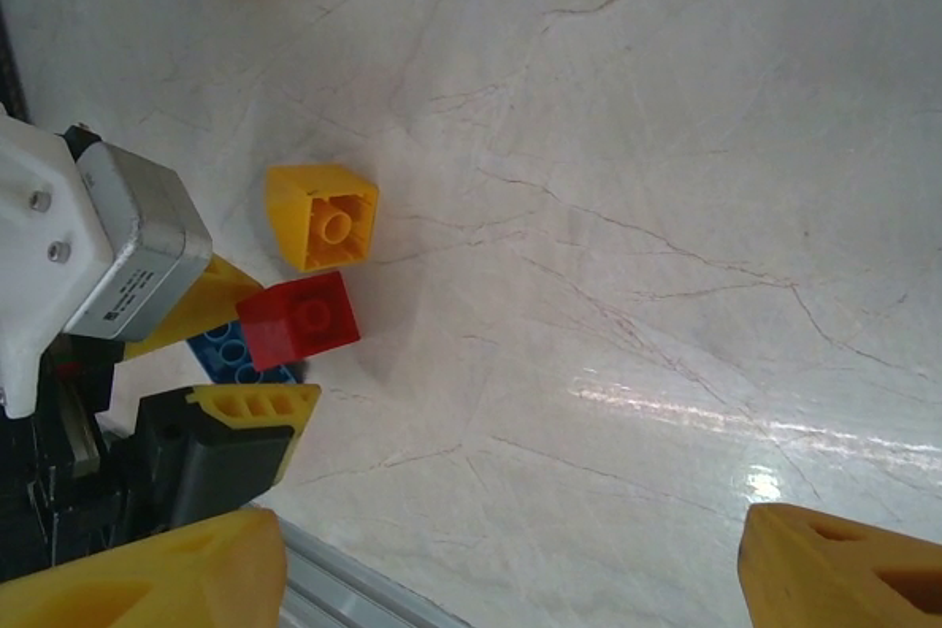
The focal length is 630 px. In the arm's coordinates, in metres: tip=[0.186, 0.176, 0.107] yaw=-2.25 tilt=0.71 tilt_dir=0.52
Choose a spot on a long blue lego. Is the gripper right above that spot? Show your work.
Long blue lego: at (219, 351)
Spot straight below the gripper: (735, 372)
Gap right in the picture ≈ -0.239 m
Gap up in the picture ≈ -0.031 m (measured in the arm's xy plane; from this camera angle, the point appears above the landing spot)
Picture right, in the arm's axes = (cos(yaw), sin(yaw)) = (cos(-2.25), sin(-2.25)) = (-0.628, -0.778)
Picture up, in the arm's axes = (-sin(yaw), cos(yaw)) = (0.778, -0.628)
Move = gap right × picture right + gap up × picture up = -0.239 × (-0.628, -0.778) + (-0.031) × (0.778, -0.628) = (0.126, 0.205) m
Target = tip + move = (0.186, 0.176) + (0.126, 0.205) = (0.312, 0.381) m
Length of the move = √(0.126² + 0.205²) = 0.241 m
Lined up (within 0.02 m)? 0.241 ≥ 0.02, so no
